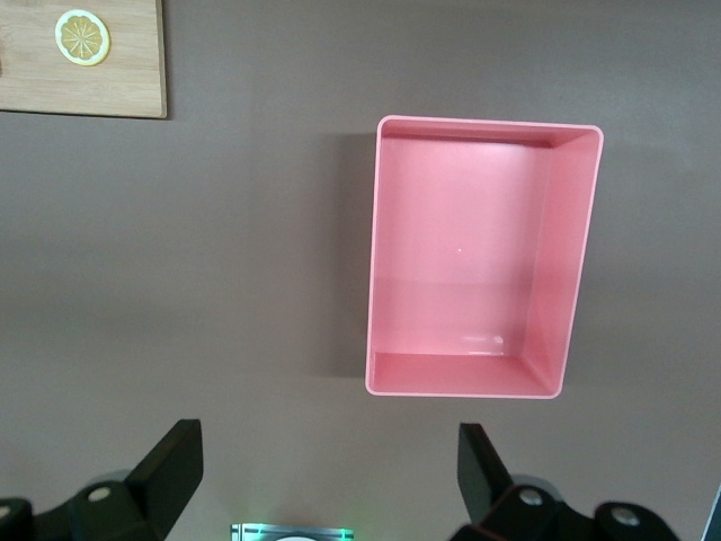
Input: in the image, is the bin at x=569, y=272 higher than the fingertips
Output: yes
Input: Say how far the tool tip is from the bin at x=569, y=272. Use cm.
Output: around 43.6 cm
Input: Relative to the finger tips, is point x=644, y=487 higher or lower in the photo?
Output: lower
